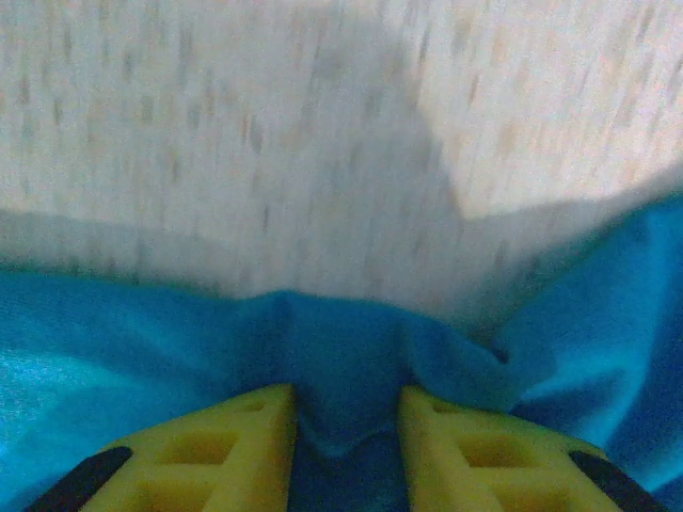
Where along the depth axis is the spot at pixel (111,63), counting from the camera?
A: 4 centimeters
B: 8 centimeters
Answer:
B: 8 centimeters
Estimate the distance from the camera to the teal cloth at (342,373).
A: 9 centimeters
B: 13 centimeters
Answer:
A: 9 centimeters
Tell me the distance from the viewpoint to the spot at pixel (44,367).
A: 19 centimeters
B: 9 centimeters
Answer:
B: 9 centimeters
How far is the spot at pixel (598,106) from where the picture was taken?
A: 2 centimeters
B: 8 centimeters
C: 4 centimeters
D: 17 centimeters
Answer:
B: 8 centimeters
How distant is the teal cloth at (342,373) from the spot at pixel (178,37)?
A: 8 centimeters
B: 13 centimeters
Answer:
A: 8 centimeters
